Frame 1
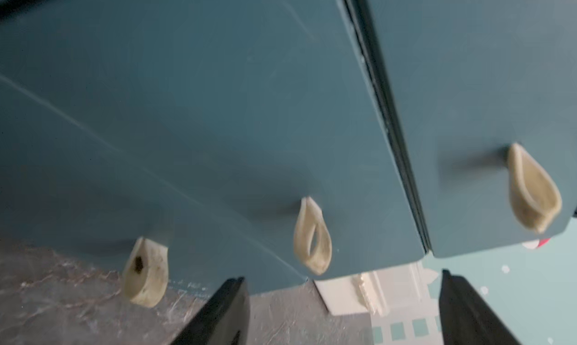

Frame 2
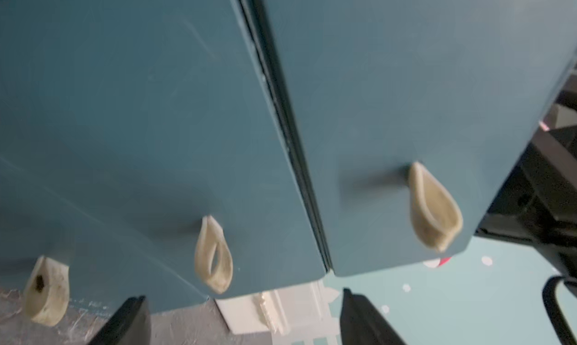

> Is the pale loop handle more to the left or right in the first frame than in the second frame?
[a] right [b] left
a
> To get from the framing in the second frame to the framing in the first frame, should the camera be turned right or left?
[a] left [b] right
a
